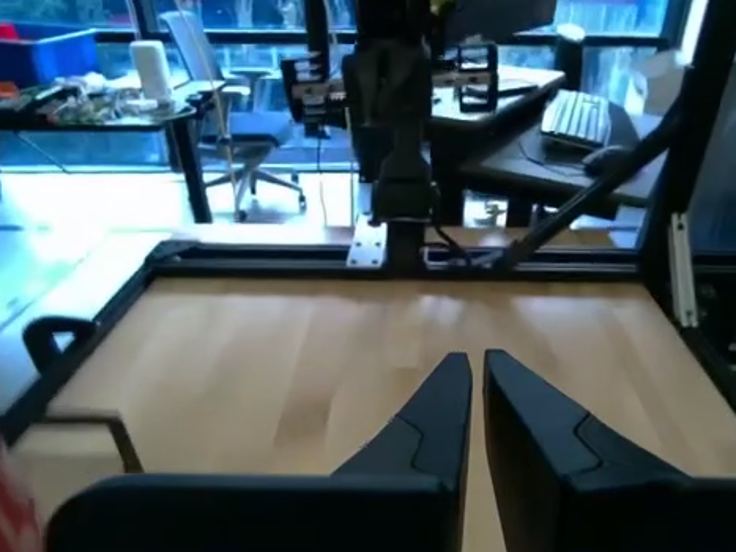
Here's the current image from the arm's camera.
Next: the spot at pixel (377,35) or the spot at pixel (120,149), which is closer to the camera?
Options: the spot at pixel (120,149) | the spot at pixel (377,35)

the spot at pixel (377,35)

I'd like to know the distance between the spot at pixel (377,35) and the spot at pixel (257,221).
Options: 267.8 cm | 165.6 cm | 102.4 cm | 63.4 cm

267.8 cm

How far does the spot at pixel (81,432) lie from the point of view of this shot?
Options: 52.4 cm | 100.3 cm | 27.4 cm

52.4 cm

